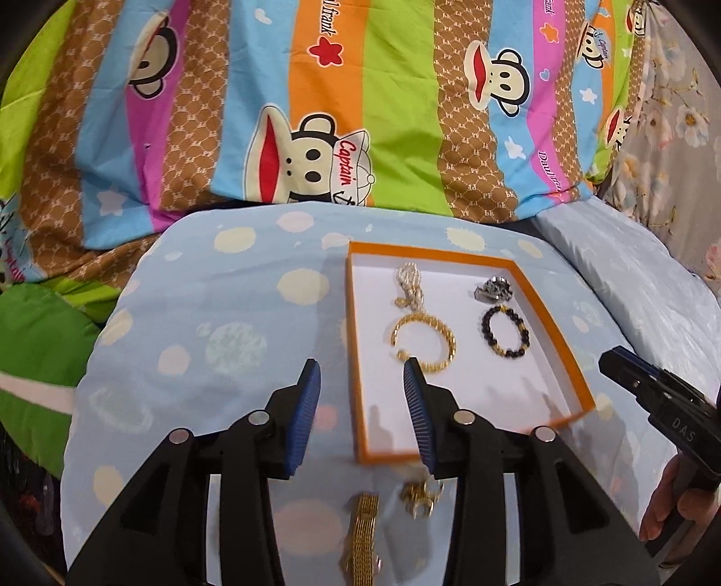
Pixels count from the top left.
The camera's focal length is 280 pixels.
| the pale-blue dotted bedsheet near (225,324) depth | 217 mm |
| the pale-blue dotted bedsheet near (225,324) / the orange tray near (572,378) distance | 320 mm |
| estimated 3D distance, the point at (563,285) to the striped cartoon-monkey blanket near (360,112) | 428 mm |
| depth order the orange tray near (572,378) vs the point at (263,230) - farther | The point at (263,230) |
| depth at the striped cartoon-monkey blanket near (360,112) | 398 mm |
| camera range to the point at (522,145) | 495 mm |
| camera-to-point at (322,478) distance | 145 mm |
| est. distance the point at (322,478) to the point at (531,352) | 227 mm |
